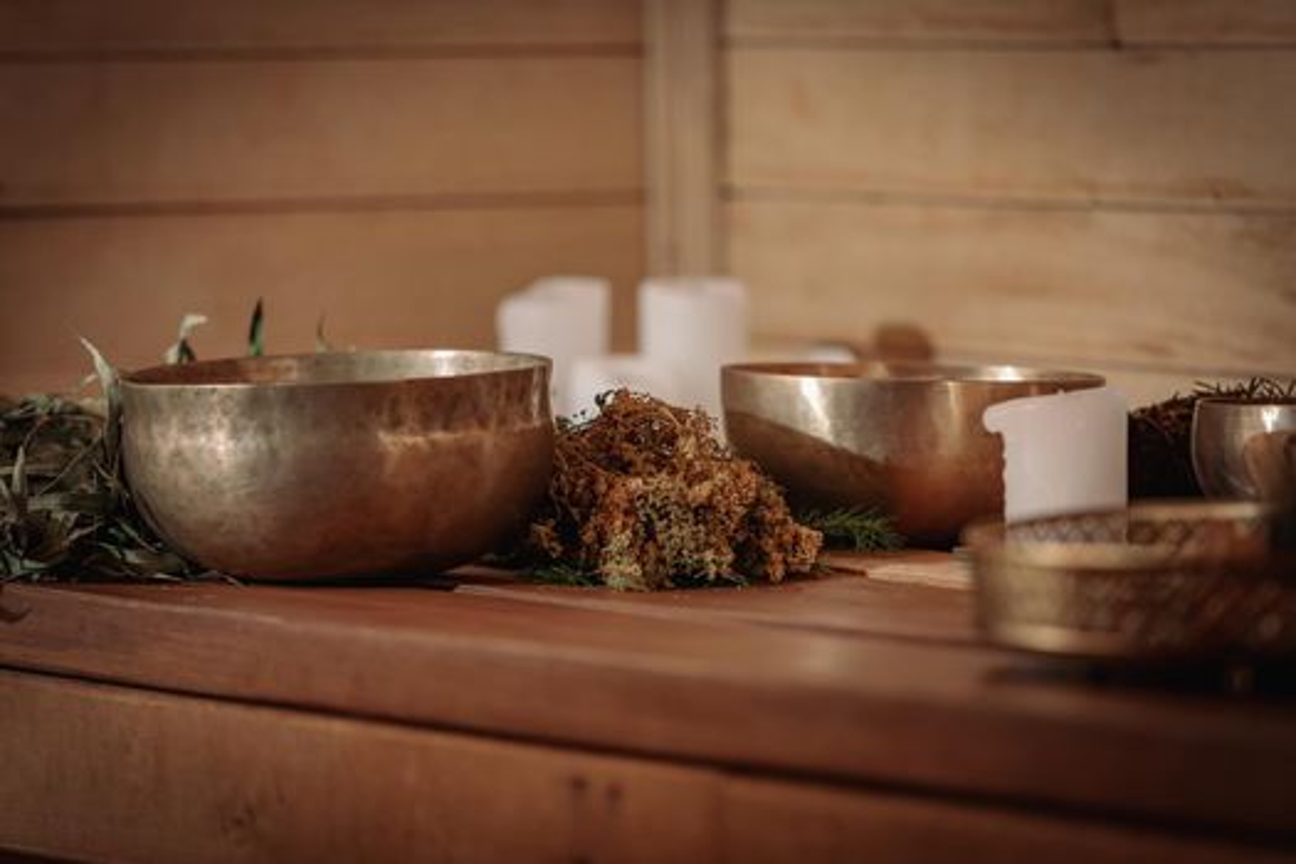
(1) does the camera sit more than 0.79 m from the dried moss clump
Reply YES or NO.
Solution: YES
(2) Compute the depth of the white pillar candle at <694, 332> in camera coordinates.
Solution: 2.22 m
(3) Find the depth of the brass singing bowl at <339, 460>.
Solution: 1.31 m
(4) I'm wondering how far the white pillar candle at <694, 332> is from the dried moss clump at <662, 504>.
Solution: 0.90 m
